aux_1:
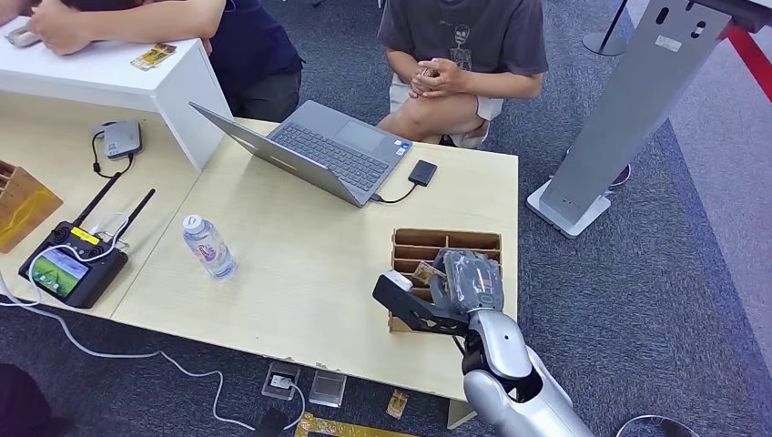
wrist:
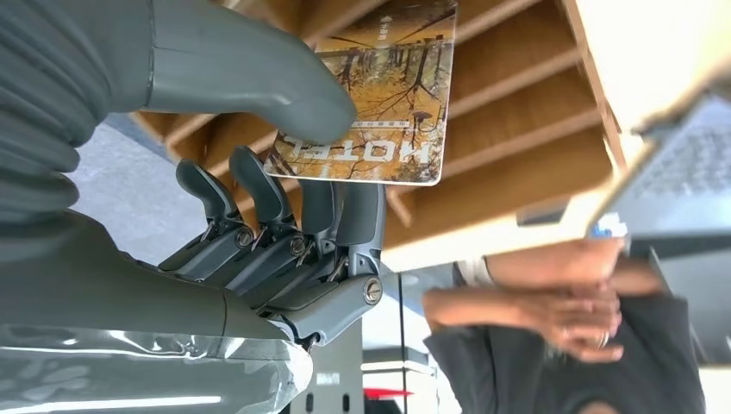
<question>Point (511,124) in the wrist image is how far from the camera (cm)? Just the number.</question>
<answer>17.6</answer>
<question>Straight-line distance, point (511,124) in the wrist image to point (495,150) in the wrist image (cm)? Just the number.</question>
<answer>1.4</answer>
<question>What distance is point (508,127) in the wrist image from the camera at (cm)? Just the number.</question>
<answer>17.6</answer>
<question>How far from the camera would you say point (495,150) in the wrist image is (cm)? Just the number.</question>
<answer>17.7</answer>
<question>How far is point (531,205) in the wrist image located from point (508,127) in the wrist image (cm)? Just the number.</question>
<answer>4.0</answer>
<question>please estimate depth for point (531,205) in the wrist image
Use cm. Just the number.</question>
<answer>18.0</answer>
